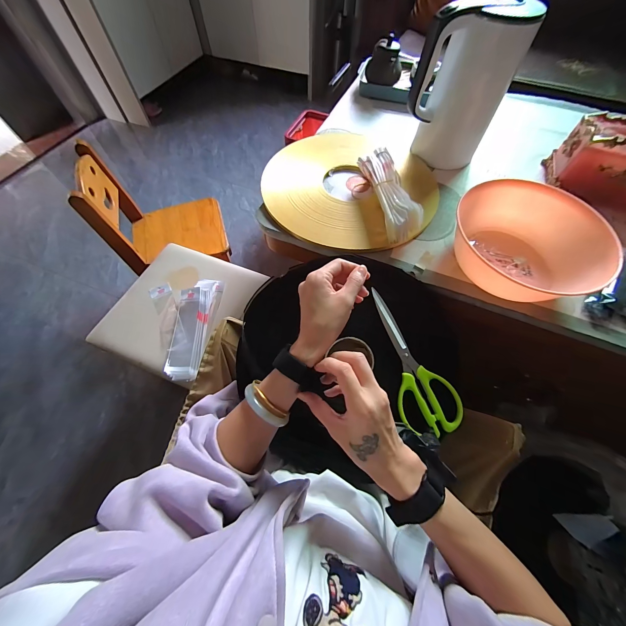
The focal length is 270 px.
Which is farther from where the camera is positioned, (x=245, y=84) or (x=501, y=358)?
(x=245, y=84)

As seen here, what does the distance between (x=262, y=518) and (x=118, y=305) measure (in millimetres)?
641

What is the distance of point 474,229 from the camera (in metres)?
0.521

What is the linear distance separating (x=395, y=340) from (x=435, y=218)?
29.2 centimetres

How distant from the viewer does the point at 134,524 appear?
215mm

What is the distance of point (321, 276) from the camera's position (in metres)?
0.297

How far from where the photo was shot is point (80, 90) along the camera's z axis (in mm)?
1680

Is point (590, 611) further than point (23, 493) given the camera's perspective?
No

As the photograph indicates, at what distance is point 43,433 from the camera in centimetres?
83.2

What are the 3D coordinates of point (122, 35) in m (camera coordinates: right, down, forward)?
(-1.029, -1.499, 1.440)

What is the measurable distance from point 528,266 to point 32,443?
4.593 ft

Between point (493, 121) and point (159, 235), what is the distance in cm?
110.8

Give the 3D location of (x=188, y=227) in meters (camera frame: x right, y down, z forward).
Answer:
(-0.427, -0.295, 0.915)

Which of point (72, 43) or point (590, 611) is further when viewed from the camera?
point (72, 43)

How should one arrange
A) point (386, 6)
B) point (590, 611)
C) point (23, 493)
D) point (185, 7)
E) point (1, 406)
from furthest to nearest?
1. point (185, 7)
2. point (386, 6)
3. point (1, 406)
4. point (23, 493)
5. point (590, 611)

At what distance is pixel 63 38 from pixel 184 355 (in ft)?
6.890

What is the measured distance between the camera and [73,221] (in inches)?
47.32

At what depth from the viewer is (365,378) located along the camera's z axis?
0.265 m

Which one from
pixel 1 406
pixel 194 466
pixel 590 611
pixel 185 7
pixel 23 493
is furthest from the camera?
pixel 185 7

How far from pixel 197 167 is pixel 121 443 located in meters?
1.391

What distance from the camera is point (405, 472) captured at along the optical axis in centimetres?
26.1

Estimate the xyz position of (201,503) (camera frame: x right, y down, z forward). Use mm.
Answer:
(-96, 163, 228)

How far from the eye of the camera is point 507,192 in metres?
0.487
